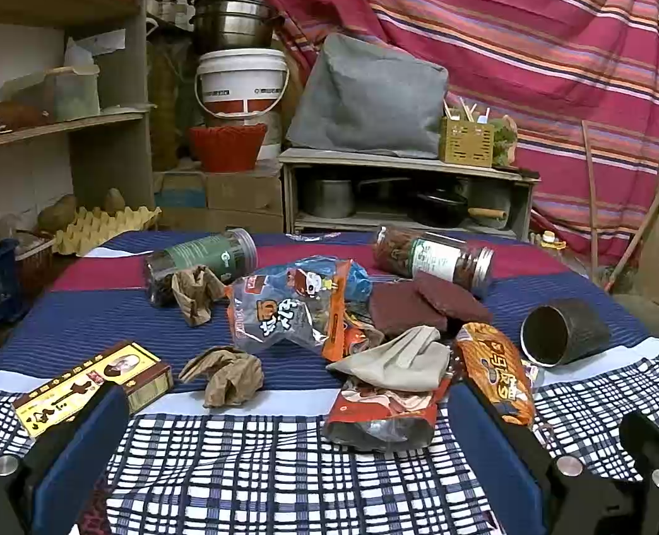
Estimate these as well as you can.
the blue snack bag near (286, 310) compared to the striped curtain near (507, 0), nearer: The blue snack bag
farther from viewpoint the cloth-covered round table near (286, 505) vs the red foil bag near (381, 411): The red foil bag
foreground pick, the point at (403, 508) vs the low cabinet near (406, 190): The point at (403, 508)
estimated depth of the crumpled brown paper near (226, 376): 24.7 cm
straight-line distance the striped curtain near (507, 0) to the cloth-covered round table near (286, 505): 164.5 cm
lens-to-white bucket near (242, 82) distance: 109.5 cm
which farther the point at (164, 86) or the point at (563, 129): The point at (563, 129)
distance from camera to the point at (546, 325): 30.9 cm
